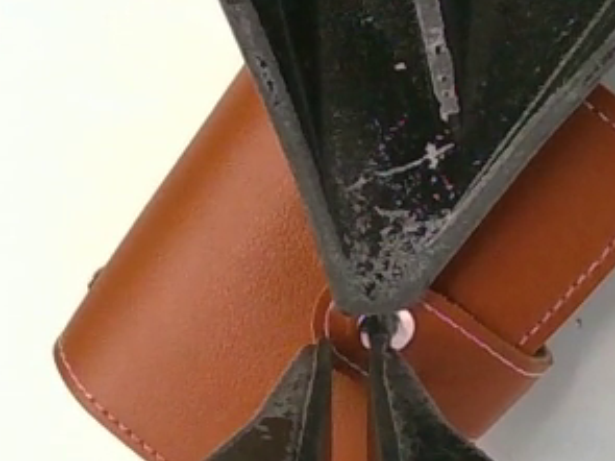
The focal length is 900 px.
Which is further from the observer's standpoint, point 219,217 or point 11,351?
point 11,351

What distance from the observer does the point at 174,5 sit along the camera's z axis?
176mm

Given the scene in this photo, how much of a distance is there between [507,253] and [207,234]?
0.169 feet

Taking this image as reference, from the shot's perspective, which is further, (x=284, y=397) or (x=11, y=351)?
(x=11, y=351)

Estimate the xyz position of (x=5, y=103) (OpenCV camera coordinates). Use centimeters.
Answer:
(-6.1, -2.6, 18.8)

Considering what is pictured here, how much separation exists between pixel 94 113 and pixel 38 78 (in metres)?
0.01

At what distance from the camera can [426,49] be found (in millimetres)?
113

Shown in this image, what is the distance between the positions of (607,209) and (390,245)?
0.04m

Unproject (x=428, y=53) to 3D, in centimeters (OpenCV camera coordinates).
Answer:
(1.5, -2.2, 11.3)

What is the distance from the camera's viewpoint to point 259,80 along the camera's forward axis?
114 millimetres

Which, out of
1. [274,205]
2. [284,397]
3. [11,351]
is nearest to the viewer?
[284,397]

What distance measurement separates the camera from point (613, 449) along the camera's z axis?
180 millimetres

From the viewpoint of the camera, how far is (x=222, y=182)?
0.509ft

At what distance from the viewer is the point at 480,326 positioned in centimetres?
14.7

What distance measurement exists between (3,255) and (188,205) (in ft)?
0.20

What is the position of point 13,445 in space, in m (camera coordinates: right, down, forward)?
(-0.067, 0.049, 0.209)

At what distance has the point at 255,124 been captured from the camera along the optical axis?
0.498 ft

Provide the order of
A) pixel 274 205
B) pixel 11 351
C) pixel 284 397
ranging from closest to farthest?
pixel 284 397, pixel 274 205, pixel 11 351

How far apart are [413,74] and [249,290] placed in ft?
0.18

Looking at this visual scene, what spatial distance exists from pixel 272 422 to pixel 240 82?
2.65 inches

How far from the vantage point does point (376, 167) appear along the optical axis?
12.5cm

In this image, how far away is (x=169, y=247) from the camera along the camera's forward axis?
6.32 inches
